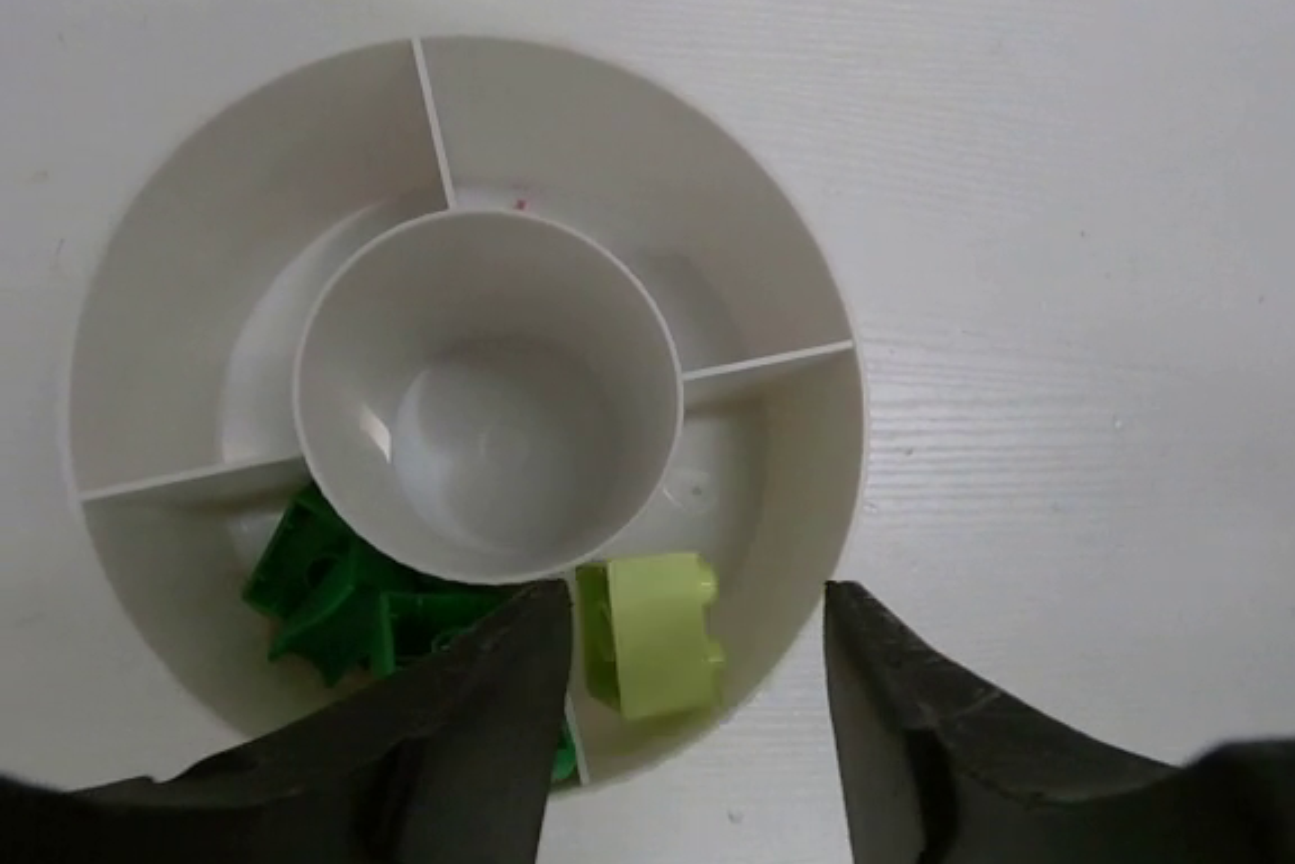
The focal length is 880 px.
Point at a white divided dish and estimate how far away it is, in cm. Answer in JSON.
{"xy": [282, 282], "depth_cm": 22.1}
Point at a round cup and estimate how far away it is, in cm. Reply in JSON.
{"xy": [491, 406], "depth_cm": 23.3}
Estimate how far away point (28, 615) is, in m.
0.229
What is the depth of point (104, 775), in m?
0.232
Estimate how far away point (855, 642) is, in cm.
11.6
